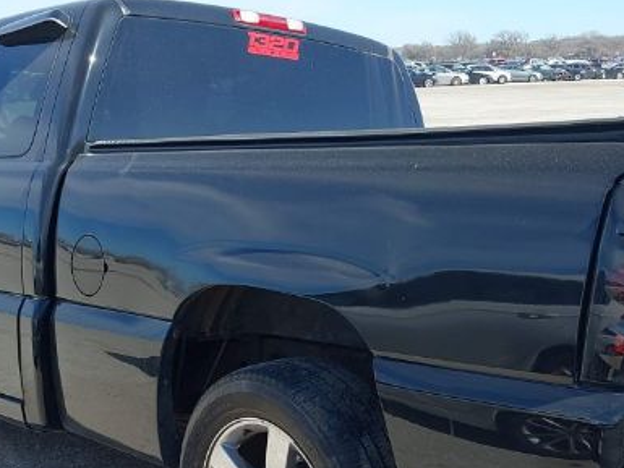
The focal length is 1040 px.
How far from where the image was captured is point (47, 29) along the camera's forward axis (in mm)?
4042

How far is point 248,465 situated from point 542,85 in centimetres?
7138

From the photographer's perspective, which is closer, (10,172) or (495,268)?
(495,268)

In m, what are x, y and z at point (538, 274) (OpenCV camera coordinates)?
(0.50, 0.09, 2.30)

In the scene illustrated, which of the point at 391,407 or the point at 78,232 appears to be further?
the point at 78,232

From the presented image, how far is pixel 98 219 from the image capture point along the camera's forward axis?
346cm

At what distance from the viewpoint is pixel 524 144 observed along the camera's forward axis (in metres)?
2.40

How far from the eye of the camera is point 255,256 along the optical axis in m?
2.92

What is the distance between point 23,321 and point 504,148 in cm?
199

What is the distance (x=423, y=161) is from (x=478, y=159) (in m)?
0.15

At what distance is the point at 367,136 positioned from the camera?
277cm

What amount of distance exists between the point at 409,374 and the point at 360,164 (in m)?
0.55

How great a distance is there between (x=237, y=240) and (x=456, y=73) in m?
75.1

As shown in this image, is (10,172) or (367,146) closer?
(367,146)

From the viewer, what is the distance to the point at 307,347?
316cm

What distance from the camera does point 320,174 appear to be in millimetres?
2796

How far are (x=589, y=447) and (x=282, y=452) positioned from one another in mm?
933

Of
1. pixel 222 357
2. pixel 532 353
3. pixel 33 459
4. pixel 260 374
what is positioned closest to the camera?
pixel 532 353

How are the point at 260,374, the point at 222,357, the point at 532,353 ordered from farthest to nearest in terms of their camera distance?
the point at 222,357, the point at 260,374, the point at 532,353

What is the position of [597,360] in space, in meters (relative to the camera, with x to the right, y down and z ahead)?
(0.61, 0.27, 2.24)

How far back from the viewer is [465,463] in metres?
2.43

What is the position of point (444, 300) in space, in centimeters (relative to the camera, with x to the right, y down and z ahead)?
(31, 16, 246)

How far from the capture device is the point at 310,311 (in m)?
3.01
